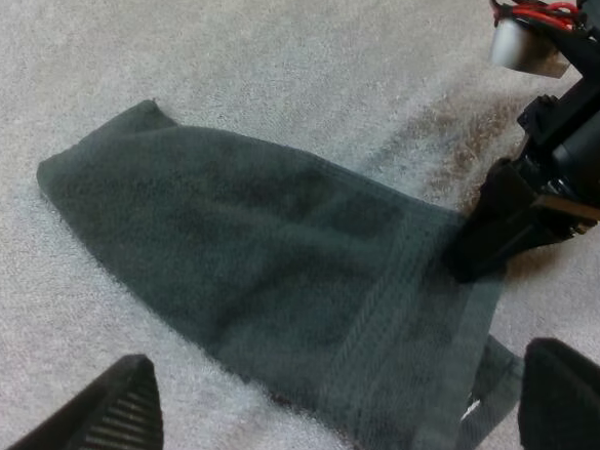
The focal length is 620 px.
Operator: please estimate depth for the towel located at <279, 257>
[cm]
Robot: Maybe 37.4cm.
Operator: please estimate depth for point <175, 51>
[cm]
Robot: Maybe 46.3cm.
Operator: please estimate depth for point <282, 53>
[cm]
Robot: Maybe 46.8cm.
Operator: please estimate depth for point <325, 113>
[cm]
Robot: Maybe 44.2cm.
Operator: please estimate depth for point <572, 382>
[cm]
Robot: Maybe 8.1cm.
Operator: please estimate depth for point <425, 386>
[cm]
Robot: Maybe 34.3cm.
